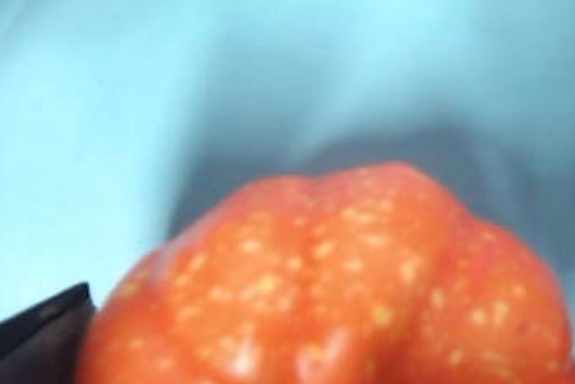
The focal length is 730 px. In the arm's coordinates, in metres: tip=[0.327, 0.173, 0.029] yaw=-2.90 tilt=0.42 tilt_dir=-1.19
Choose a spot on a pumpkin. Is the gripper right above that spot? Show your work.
Pumpkin: pixel (335, 378)
Going straight down, the gripper lands at: (355, 303)
Gap right in the picture ≈ -0.001 m
Gap up in the picture ≈ -0.004 m
Picture right, in the arm's axes = (cos(yaw), sin(yaw)) = (cos(-2.90), sin(-2.90)) = (-0.971, -0.239)
Picture up, in the arm's axes = (-sin(yaw), cos(yaw)) = (0.239, -0.971)
Move = gap right × picture right + gap up × picture up = -0.001 × (-0.971, -0.239) + (-0.004) × (0.239, -0.971) = (0.000, 0.004) m
Goal = tip + move = (0.327, 0.173) + (0.000, 0.004) = (0.327, 0.177) m
Distance to move = √(0.000² + 0.004²) = 0.004 m
Lined up (within 0.02 m)? 0.004 < 0.02, so yes
